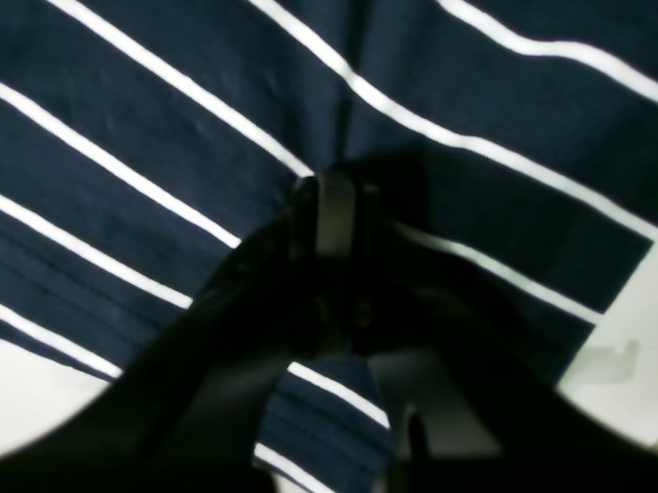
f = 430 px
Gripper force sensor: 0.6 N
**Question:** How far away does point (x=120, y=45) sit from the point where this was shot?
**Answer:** 0.113 m

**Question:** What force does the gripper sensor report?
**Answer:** The gripper force sensor reads 0.6 N.

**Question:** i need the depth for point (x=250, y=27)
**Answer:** 0.112 m

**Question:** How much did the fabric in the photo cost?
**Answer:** Can't tell from the photo.

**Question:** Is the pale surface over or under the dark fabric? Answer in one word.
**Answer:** Under

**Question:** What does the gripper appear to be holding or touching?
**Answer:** It appears to be touching a dark cloth with white stripes.

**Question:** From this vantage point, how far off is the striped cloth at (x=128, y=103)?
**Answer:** 0.119 m

